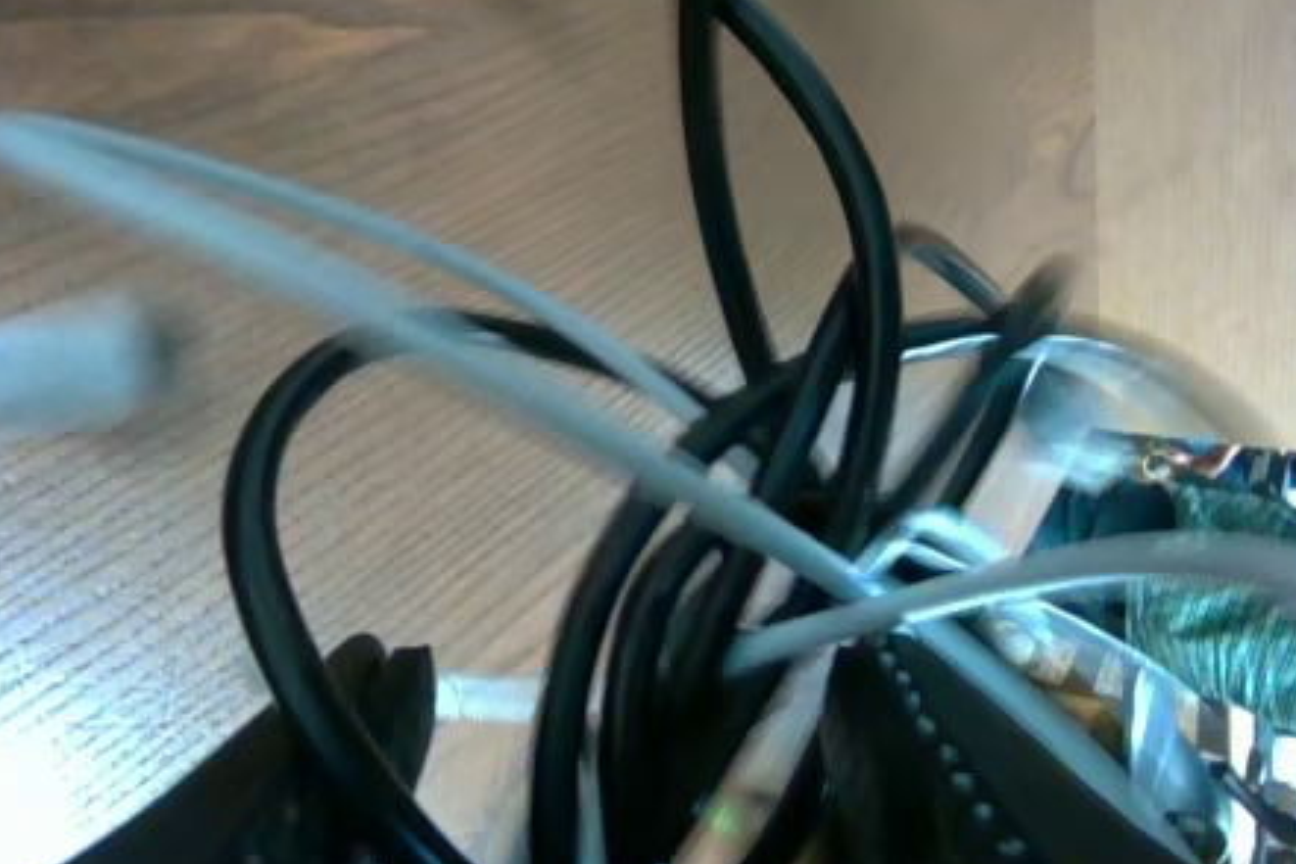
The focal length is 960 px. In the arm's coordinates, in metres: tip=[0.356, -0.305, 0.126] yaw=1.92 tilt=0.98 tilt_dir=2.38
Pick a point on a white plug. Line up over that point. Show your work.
White plug: pixel (45, 374)
Where the gripper would land: (52, 496)
Offset right in the image ~ -0.001 m
Offset up in the image ~ 0.023 m
Image right, in the arm's axes = (cos(yaw), sin(yaw)) = (cos(1.92), sin(1.92)) = (-0.342, 0.940)
Image up, in the arm's axes = (-sin(yaw), cos(yaw)) = (-0.940, -0.342)
Move = offset right * image right + offset up * image up = -0.001 * (-0.342, 0.940) + 0.023 * (-0.940, -0.342) = (-0.021, -0.009) m
New position = tip + move = (0.356, -0.305) + (-0.021, -0.009) = (0.335, -0.314) m
Length of the move = sqrt((-0.021)**2 + (-0.009)**2) = 0.023 m
Already lined up (within 0.02 m)? 0.023 >= 0.02, so no
